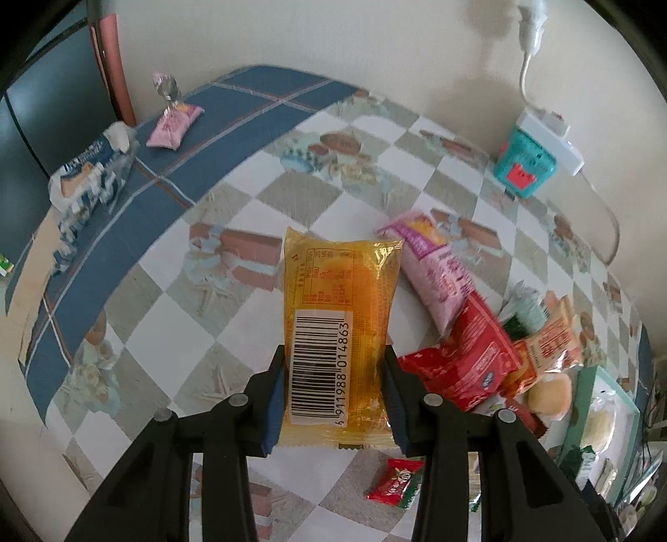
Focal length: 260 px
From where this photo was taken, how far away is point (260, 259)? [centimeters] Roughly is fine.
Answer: Somewhere near 21 centimeters.
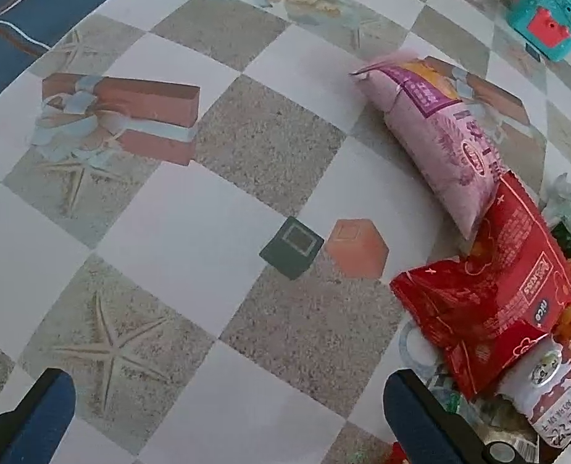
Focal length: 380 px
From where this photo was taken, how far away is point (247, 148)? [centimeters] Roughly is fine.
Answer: Somewhere near 18 centimeters.
